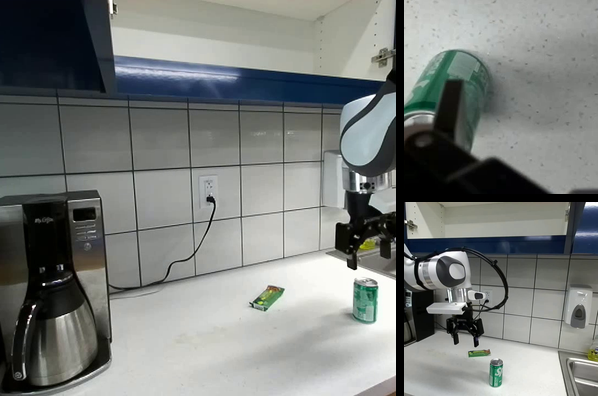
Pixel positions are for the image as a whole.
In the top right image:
The distance from the camera to the spot at pixel 559,151 comes out to 40.8 centimeters.
The distance from the camera to the spot at pixel 597,42 is 35.7 centimeters.
Seen from the camera, the can located at 430,90 lies at a depth of 30.9 centimeters.
